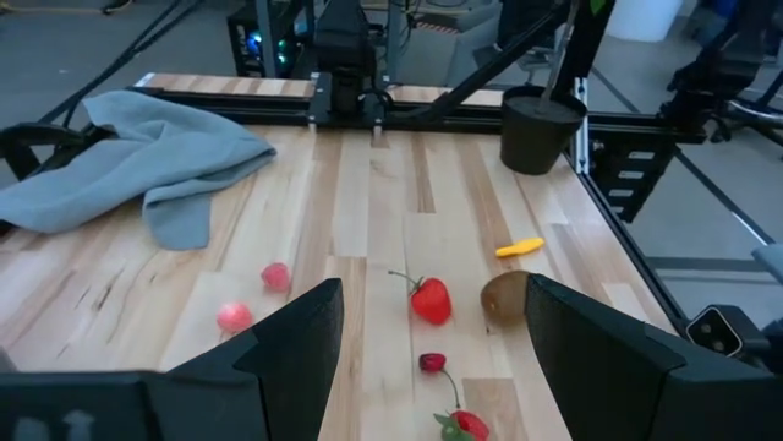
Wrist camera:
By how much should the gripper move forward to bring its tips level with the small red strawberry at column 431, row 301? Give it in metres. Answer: Close to 0.236 m.
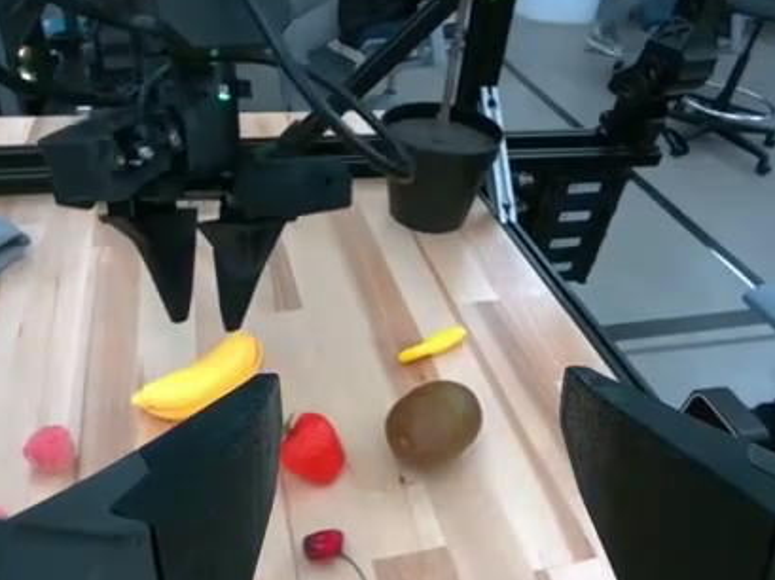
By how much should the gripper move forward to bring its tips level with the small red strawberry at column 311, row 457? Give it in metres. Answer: Close to 0.224 m.
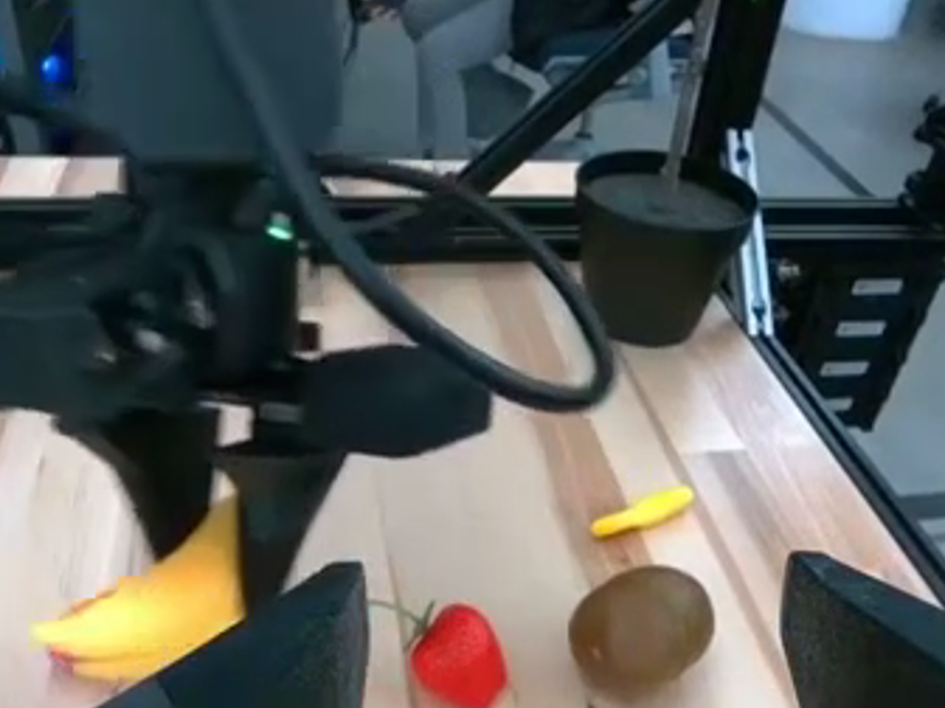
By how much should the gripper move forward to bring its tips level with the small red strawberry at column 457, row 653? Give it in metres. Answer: Close to 0.231 m.
